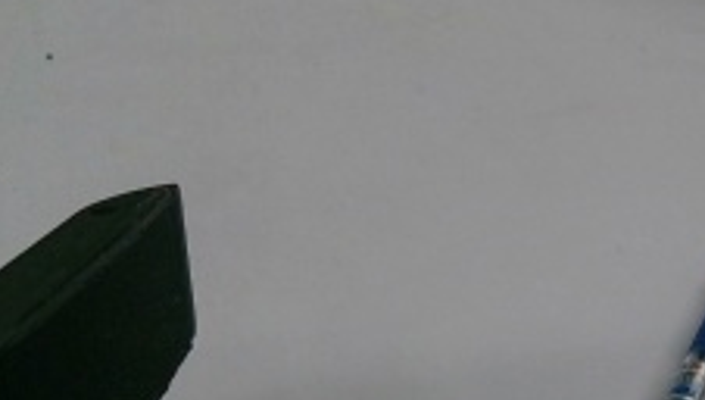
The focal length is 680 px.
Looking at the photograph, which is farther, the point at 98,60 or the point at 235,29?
the point at 235,29

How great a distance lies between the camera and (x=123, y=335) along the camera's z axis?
81mm

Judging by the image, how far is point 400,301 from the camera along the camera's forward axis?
0.20 metres

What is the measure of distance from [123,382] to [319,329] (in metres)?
0.12

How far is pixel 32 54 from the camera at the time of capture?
0.28 metres

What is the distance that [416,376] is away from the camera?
0.19m

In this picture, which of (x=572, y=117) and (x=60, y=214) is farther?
(x=572, y=117)

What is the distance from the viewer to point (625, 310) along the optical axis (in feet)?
0.68

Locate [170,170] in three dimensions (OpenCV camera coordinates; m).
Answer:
(-0.060, -0.010, 0.239)

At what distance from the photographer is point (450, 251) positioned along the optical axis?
220 mm

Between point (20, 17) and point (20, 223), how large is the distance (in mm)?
118

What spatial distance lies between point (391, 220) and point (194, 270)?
64 millimetres

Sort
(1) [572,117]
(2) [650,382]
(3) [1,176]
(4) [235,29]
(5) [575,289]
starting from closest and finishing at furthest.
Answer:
(2) [650,382] < (5) [575,289] < (3) [1,176] < (1) [572,117] < (4) [235,29]

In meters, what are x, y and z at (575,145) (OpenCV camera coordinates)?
(0.090, -0.022, 0.263)

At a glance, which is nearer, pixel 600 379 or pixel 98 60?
pixel 600 379

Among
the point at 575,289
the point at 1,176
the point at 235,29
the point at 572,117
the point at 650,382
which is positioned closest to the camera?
the point at 650,382

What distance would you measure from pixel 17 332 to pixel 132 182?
175 millimetres

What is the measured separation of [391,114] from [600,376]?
0.427 feet

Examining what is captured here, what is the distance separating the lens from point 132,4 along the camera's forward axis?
310mm

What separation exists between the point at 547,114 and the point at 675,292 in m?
0.10

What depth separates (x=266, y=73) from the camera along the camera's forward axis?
0.28 meters

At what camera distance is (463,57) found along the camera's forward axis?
0.985ft

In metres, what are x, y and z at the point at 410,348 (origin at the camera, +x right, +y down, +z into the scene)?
(0.017, 0.043, 0.194)
